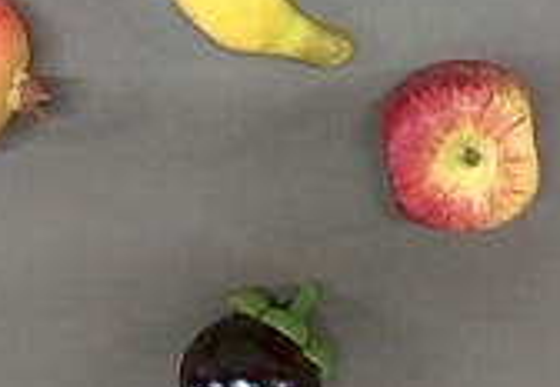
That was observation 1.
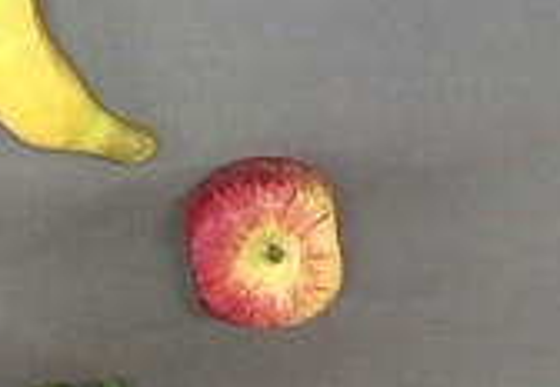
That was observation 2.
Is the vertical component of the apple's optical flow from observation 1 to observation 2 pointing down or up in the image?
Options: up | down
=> down
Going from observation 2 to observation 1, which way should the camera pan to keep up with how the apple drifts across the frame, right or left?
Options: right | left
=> right
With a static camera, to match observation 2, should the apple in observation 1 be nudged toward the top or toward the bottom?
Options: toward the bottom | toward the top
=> toward the bottom
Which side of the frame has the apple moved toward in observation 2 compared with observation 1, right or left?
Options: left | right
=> left
